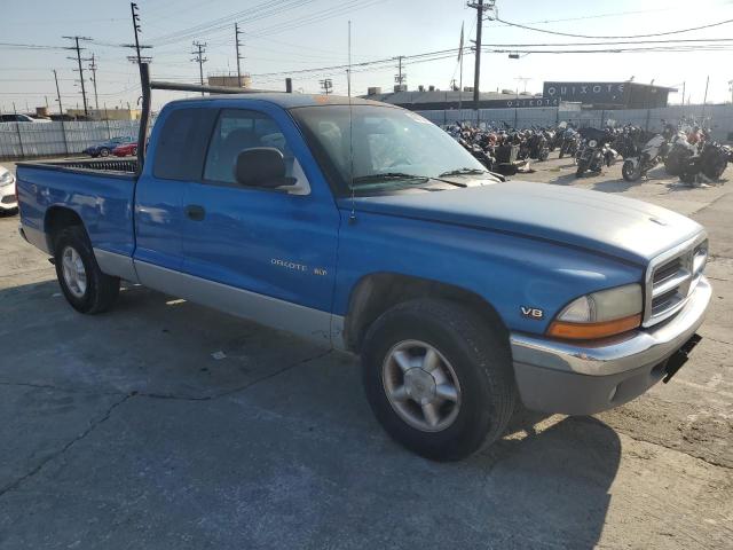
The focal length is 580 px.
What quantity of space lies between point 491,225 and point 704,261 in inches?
66.0

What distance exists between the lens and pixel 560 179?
18000mm

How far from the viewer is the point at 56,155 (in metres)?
33.9

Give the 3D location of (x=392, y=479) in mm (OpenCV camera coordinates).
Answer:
(131, 1036, 2945)

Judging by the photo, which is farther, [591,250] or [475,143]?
[475,143]

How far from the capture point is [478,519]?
8.68 ft

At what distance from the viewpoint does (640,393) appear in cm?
277

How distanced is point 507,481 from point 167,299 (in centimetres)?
417

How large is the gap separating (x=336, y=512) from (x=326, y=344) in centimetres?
103

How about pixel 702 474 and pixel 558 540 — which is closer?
pixel 558 540

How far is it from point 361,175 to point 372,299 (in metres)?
0.74

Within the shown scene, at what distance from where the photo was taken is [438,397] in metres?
2.97

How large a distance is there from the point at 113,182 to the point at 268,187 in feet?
6.21

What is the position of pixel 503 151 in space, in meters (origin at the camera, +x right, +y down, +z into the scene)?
(3.67, -3.30, 15.57)

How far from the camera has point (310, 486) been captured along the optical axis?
114 inches

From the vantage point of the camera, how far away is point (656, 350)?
2.63 meters

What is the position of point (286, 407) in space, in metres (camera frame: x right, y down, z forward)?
(-0.51, 0.85, 3.73)

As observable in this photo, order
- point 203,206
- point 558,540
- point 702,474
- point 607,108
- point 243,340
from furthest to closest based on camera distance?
point 607,108 → point 243,340 → point 203,206 → point 702,474 → point 558,540

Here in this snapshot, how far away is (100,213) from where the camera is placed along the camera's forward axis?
15.8 ft

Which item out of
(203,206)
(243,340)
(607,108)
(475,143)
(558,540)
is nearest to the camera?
(558,540)

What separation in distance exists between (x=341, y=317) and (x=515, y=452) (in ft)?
3.97

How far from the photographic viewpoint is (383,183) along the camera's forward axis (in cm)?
344

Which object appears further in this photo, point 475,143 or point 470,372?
point 475,143
